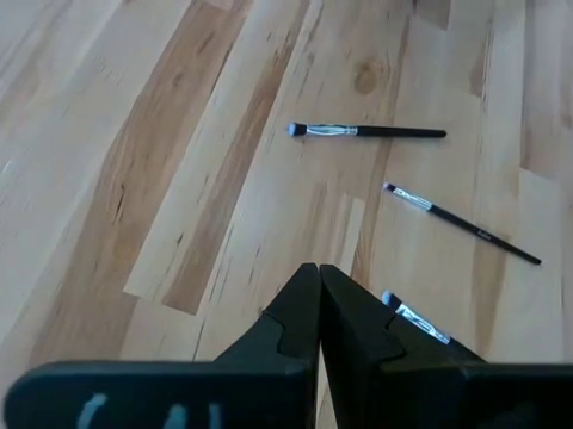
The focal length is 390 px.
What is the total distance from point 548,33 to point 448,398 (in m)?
0.517

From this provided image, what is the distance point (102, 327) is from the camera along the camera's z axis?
22.0 cm

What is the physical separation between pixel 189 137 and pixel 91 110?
0.217 feet

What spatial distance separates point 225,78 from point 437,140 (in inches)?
7.23

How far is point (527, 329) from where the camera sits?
0.292 m

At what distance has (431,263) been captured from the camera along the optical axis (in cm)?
28.9

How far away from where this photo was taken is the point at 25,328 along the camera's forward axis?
0.210 meters

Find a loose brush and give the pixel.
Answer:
(417,322)

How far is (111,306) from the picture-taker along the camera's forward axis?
22.4cm

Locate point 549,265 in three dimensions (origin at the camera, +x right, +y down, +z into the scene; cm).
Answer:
(22.0, 4.2, 31.8)

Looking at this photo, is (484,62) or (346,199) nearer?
(346,199)

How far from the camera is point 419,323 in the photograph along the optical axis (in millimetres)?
270

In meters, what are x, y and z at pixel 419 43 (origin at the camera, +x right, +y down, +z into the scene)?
(0.125, -0.161, 0.363)

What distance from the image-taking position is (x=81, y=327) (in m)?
0.217

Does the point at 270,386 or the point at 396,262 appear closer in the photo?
the point at 270,386

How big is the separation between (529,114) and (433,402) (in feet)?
1.352

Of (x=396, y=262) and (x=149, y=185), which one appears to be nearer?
(x=149, y=185)

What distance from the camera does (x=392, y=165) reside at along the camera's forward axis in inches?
12.16
